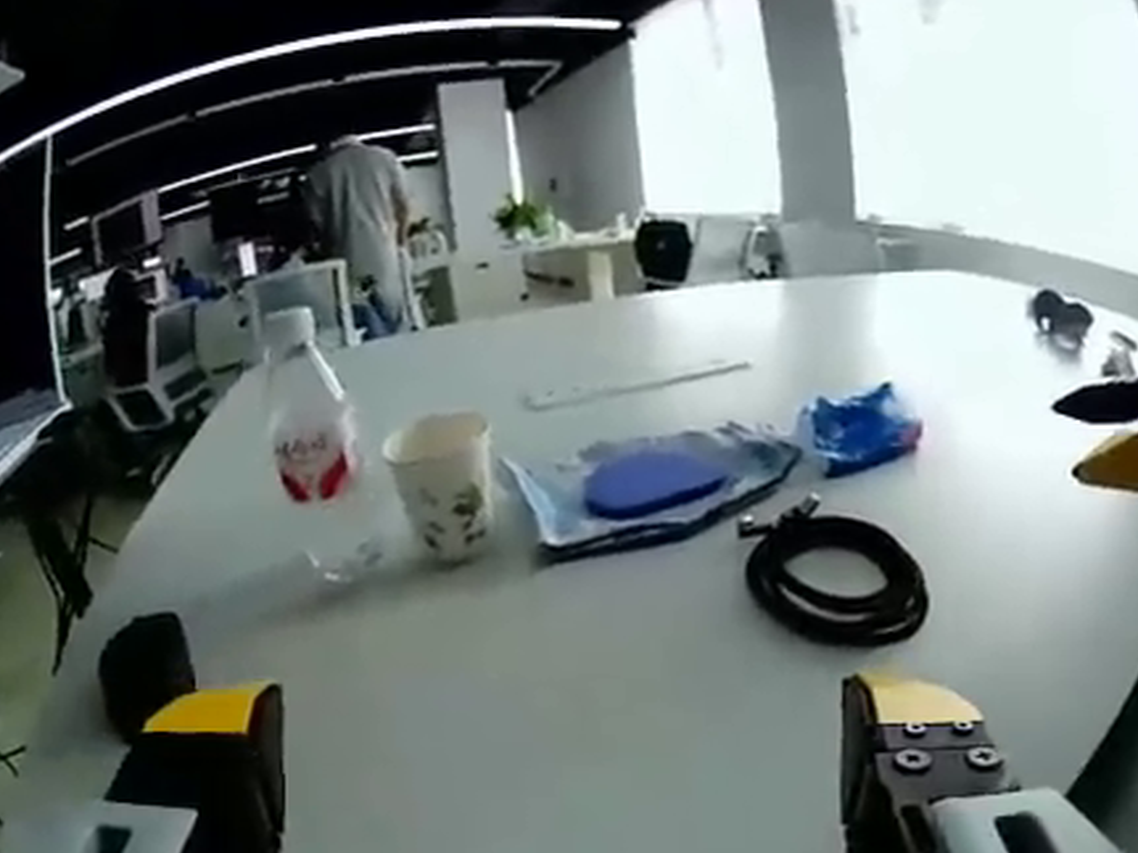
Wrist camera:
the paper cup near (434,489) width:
0.056 m
